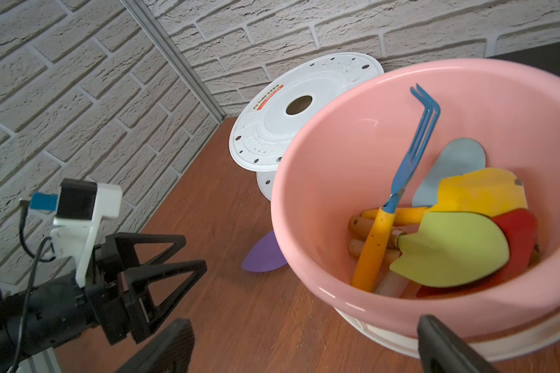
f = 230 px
Prompt: sideways offset the pink bucket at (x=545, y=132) vs gripper
A) 16.1 cm right
B) 16.1 cm left
Response: A)

Prompt: up or down in the cam view to aim at the pink bucket
A) up
B) down
Response: A)

Prompt: How far is the blue fork laterally from where the fingertips are?
A) 6.8 cm left
B) 6.8 cm right
Response: B)

Prompt: how far do I still have to push forward to be even with the blue fork
A) 42.9 cm
B) 13.4 cm
C) 24.0 cm
Response: B)

Prompt: What's the approach-axis offset to the pink bucket from the fingertips?
A) 17.4 cm
B) 9.8 cm
Response: B)

